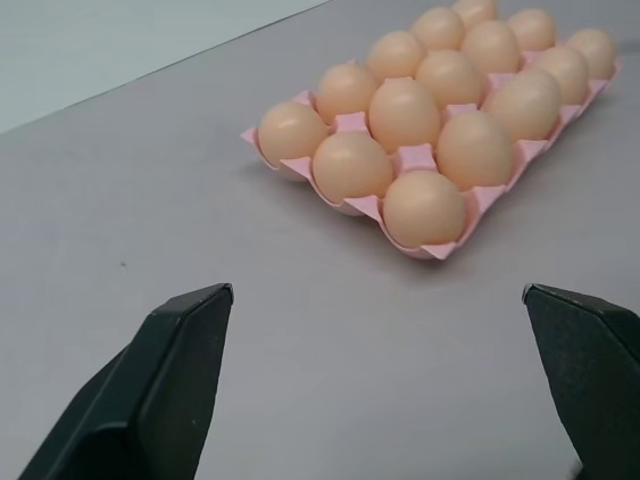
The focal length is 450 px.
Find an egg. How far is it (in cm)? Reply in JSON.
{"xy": [423, 207], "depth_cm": 20.6}
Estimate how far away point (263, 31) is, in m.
0.382
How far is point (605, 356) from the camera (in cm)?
7.4
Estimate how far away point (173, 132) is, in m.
0.296
